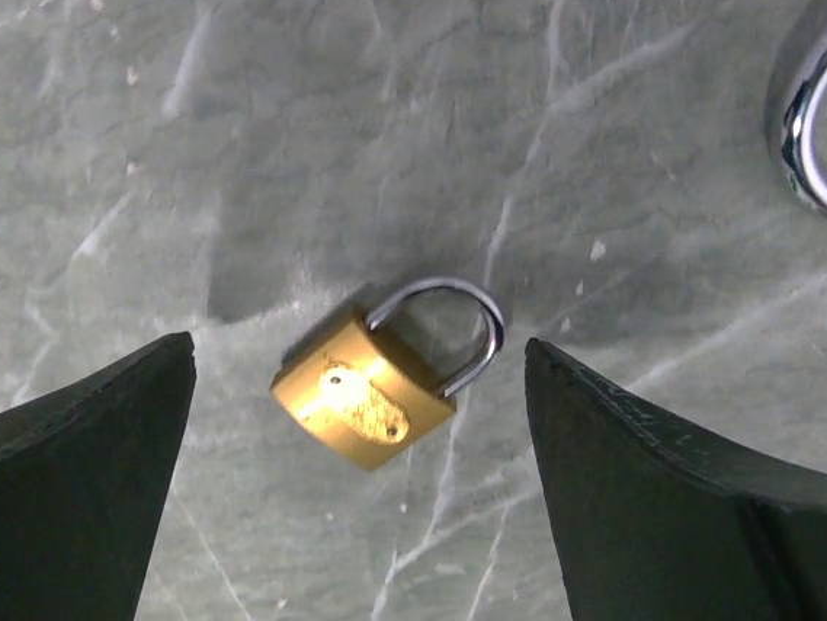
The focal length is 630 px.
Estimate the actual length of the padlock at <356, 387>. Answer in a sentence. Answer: The actual length of the padlock at <356, 387> is close to 5.6 cm.
